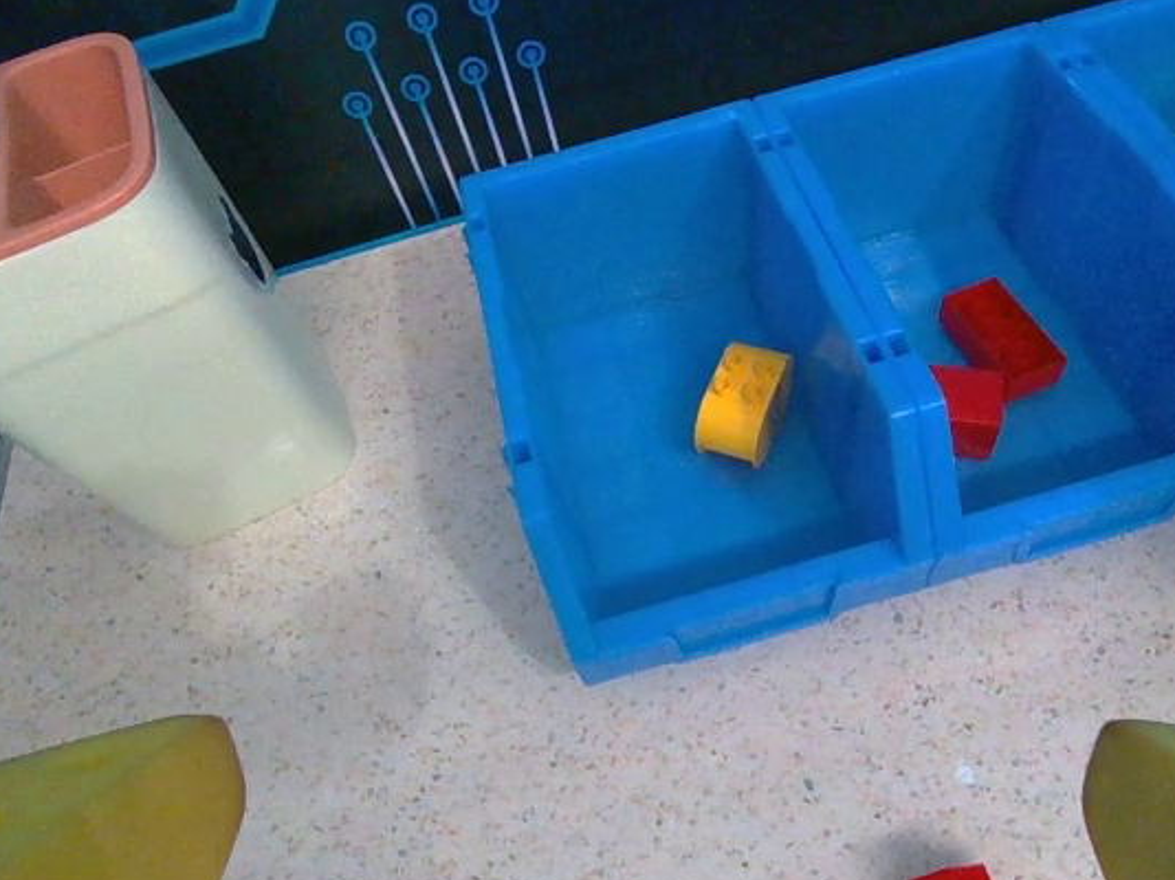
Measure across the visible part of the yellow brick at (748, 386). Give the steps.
Physical span ~ 5.7 cm
Opposite edges: (729, 454), (759, 348)
Span in the image = sqrt((759 - 729)**2 + (454 - 348)**2) = 110 px
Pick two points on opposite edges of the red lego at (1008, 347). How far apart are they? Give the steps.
Physical span ~ 7.0 cm
Opposite edges: (959, 290), (1044, 389)
Span in the image = sqrt((1044 - 959)**2 + (389 - 290)**2) = 130 px
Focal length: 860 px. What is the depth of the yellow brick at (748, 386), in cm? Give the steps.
Distance = focal length * physical span / span in the image = 860 * 5.7 / 110 = 44.6 cm
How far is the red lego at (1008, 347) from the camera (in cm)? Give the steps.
Distance = focal length * physical span / span in the image = 860 * 7.0 / 130 = 46.3 cm
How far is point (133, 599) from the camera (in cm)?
45.0
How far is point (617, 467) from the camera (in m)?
0.45
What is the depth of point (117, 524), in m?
0.48
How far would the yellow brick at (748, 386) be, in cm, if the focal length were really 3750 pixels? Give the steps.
Distance = focal length * physical span / span in the image = 3750 * 5.7 / 110 = 194.3 cm
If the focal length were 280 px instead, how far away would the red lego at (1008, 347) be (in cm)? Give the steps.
Distance = focal length * physical span / span in the image = 280 * 7.0 / 130 = 15.1 cm
